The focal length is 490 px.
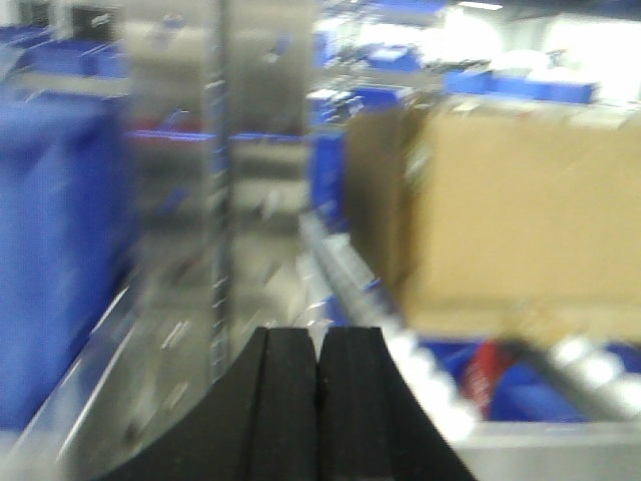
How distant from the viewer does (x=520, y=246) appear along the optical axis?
1.346 feet

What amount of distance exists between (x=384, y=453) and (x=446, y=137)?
1.116 feet

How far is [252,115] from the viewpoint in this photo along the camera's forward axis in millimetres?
299

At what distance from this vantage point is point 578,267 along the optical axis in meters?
0.421

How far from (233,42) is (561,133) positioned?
10.73 inches

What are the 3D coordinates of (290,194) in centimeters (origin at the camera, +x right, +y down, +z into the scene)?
(-1.3, -1.6, 34.5)

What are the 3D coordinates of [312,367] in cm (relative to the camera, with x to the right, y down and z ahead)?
(0.1, 2.8, 9.4)

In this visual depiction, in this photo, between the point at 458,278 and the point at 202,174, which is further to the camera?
the point at 458,278

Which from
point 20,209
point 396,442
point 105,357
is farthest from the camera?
point 105,357

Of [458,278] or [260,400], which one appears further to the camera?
[458,278]

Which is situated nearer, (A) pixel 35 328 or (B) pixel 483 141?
(A) pixel 35 328

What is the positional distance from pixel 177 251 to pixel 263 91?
0.113 m

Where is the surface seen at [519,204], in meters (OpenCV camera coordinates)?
(0.170, -0.011, 0.403)

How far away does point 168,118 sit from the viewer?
0.285m

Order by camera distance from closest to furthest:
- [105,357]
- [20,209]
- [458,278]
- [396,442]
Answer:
1. [396,442]
2. [20,209]
3. [105,357]
4. [458,278]

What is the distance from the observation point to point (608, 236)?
0.423m

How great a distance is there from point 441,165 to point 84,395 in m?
0.291

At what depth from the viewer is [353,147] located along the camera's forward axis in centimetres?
60.8

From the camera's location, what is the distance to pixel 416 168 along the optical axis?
41.1 centimetres

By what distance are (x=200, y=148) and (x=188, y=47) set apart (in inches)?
2.20

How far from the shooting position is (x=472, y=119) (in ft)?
1.253

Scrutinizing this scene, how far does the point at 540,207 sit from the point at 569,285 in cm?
7.5

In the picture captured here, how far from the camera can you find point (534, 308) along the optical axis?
0.431 meters
